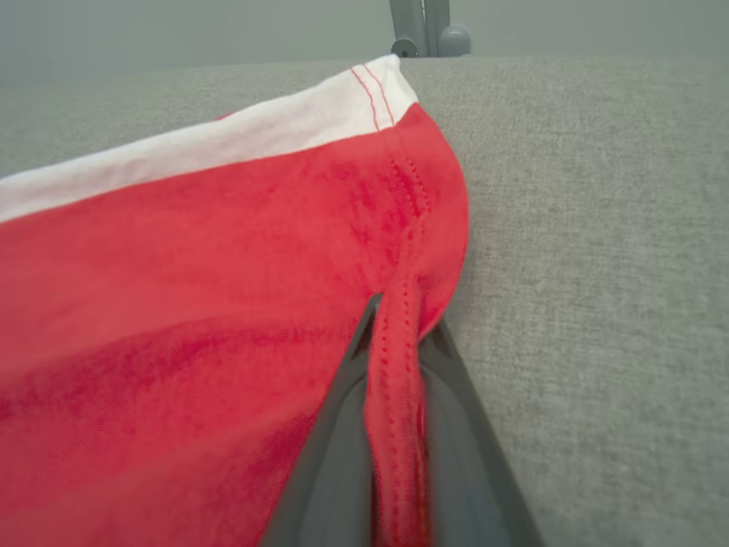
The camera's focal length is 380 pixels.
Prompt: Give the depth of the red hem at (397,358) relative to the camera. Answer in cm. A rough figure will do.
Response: about 7 cm

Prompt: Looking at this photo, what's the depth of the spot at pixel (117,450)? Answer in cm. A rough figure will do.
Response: about 9 cm

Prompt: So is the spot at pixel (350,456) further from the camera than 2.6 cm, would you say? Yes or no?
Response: yes

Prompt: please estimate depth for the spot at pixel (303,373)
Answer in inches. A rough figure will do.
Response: about 4 in

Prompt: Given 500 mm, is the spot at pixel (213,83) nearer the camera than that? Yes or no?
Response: yes

